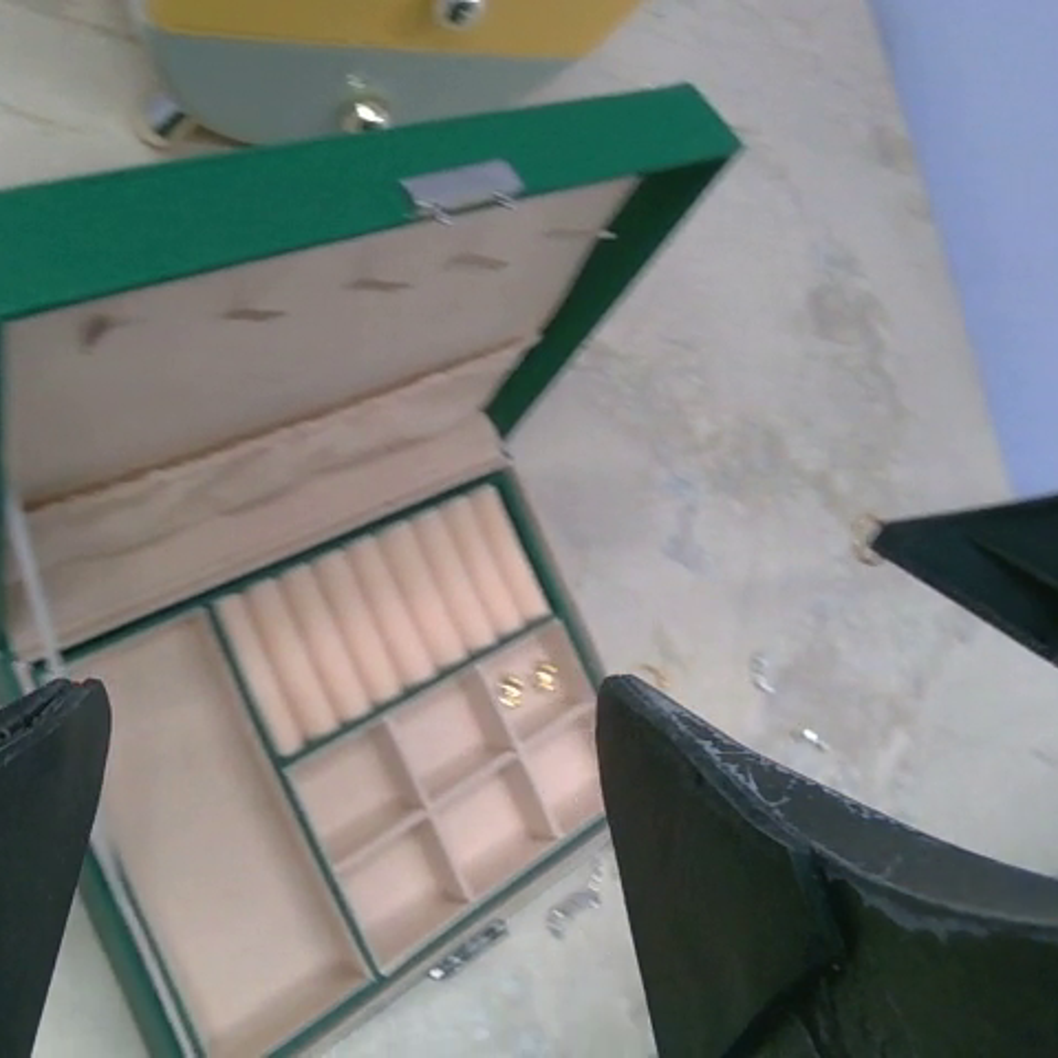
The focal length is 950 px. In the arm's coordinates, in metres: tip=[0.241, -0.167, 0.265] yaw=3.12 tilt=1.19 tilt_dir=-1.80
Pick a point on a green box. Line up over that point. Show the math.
Green box: pixel (270, 329)
Where the gripper would land: (72, 781)
Gap right in the picture: about 0.014 m
Gap up in the picture: about 0.112 m
Picture right, in the arm's axes = (cos(yaw), sin(yaw)) = (cos(3.12), sin(3.12)) = (-1.000, 0.022)
Picture up, in the arm's axes = (-sin(yaw), cos(yaw)) = (-0.022, -1.000)
Move = gap right * picture right + gap up * picture up = 0.014 * (-1.000, 0.022) + 0.112 * (-0.022, -1.000) = (-0.016, -0.112) m
New position = tip + move = (0.241, -0.167) + (-0.016, -0.112) = (0.225, -0.279) m
Distance to move = sqrt((-0.016)^2 + (-0.112)^2) = 0.113 m
Lined up before moving (within 0.02 m)? 0.113 >= 0.02, so no
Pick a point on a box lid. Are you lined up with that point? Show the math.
Box lid: pixel (69, 243)
Where the gripper would land: (72, 781)
Gap right in the picture: about -0.046 m
Gap up in the picture: about 0.086 m
Picture right, in the arm's axes = (cos(yaw), sin(yaw)) = (cos(3.12), sin(3.12)) = (-1.000, 0.022)
Picture up, in the arm's axes = (-sin(yaw), cos(yaw)) = (-0.022, -1.000)
Move = gap right * picture right + gap up * picture up = -0.046 * (-1.000, 0.022) + 0.086 * (-0.022, -1.000) = (0.044, -0.087) m
New position = tip + move = (0.241, -0.167) + (0.044, -0.087) = (0.285, -0.254) m
Distance to move = sqrt(0.044^2 + (-0.087)^2) = 0.097 m
Lined up (within 0.02 m)? 0.097 >= 0.02, so no
